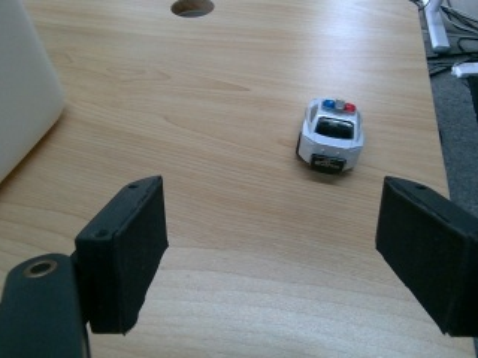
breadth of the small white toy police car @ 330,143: 3.8 centimetres
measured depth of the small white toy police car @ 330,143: 20.0 centimetres
